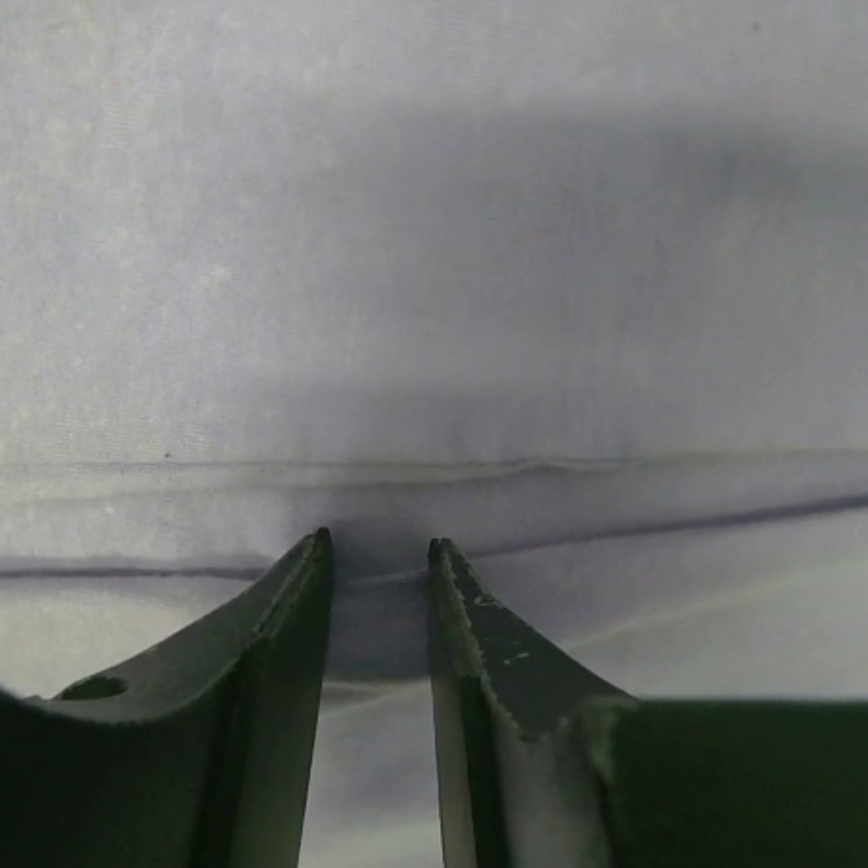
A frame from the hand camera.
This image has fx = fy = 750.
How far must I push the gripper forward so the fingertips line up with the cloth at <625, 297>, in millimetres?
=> 32 mm
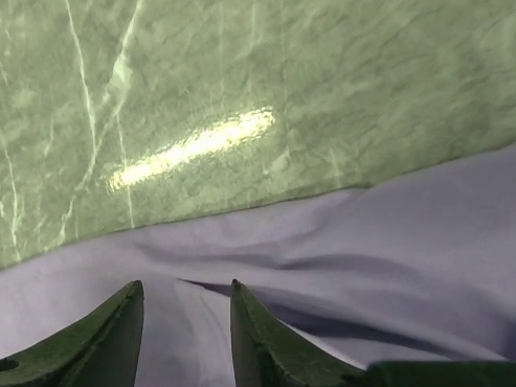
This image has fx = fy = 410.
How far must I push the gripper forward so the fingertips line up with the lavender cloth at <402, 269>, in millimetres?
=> 32 mm
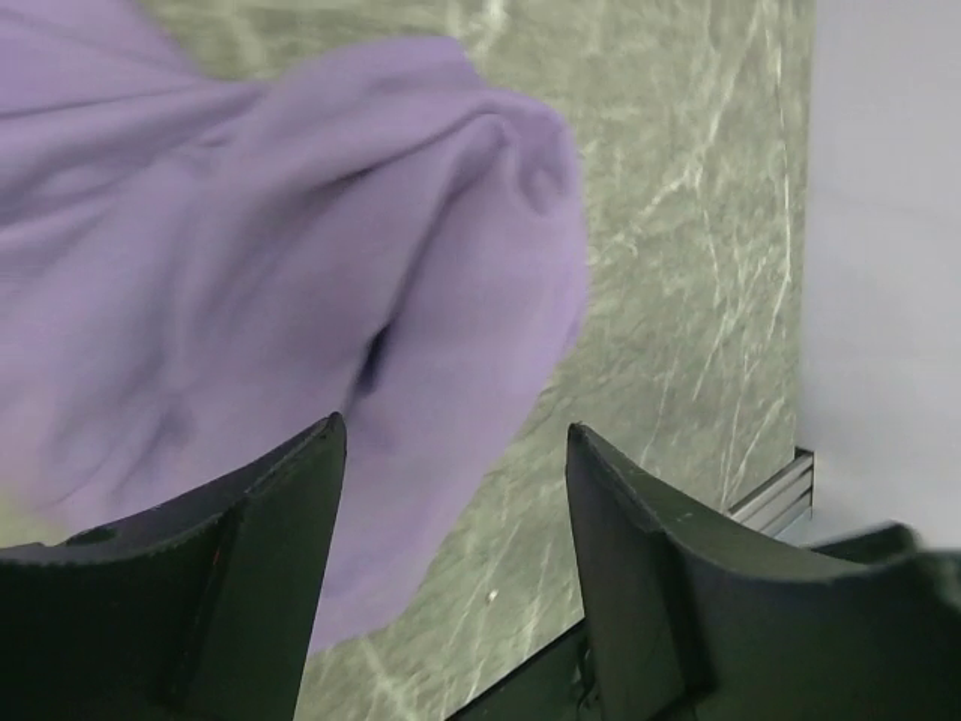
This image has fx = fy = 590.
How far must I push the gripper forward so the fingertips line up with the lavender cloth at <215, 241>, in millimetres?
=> 86 mm
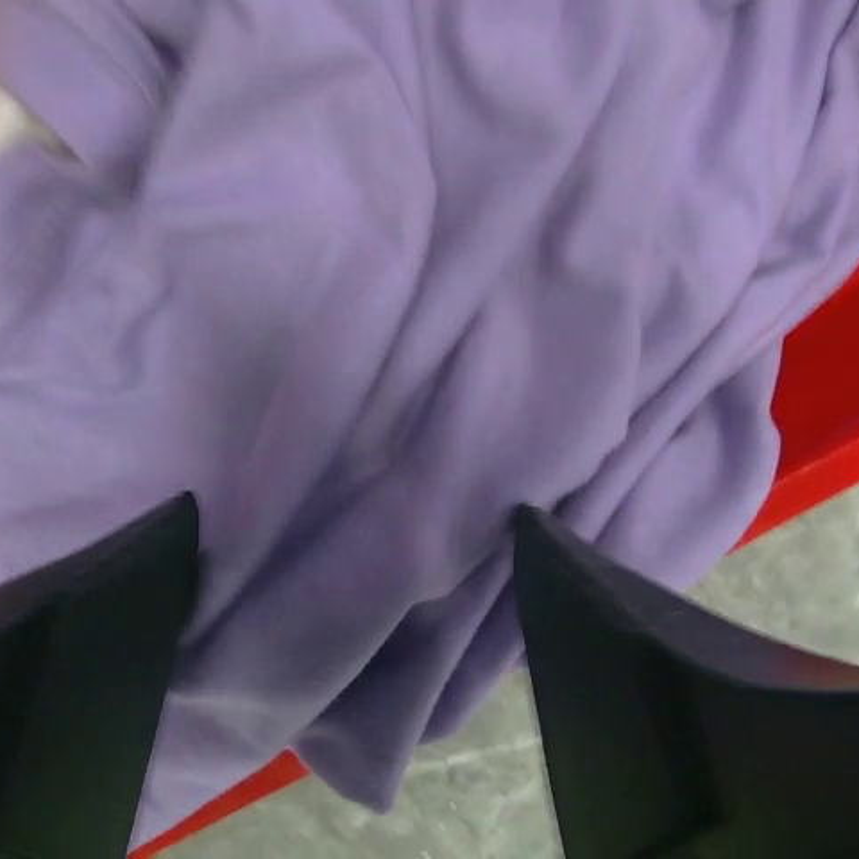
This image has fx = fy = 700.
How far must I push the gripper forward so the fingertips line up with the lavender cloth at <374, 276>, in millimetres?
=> 32 mm
